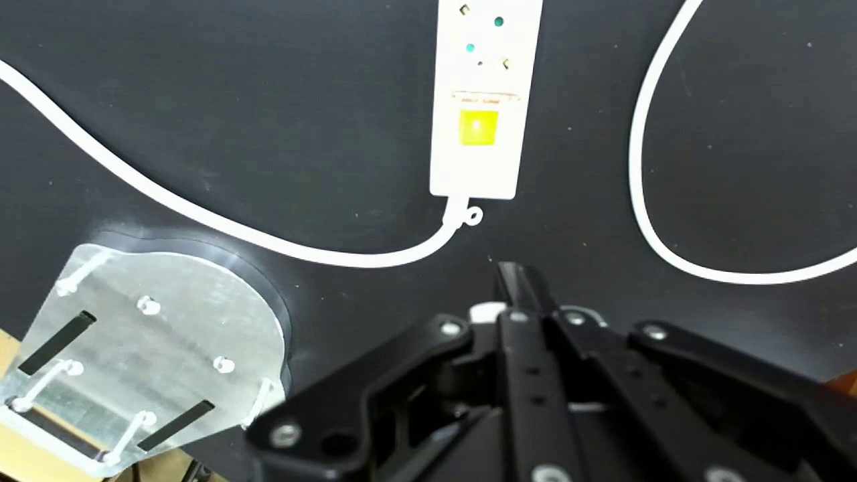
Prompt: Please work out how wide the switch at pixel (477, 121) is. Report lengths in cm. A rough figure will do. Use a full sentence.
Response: A grasp on the switch at pixel (477, 121) requires a jaw opening of about 2 cm.

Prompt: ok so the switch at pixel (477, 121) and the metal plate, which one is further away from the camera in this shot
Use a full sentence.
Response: When the switch at pixel (477, 121) and the metal plate are compared by camera distance, the farther is the metal plate.

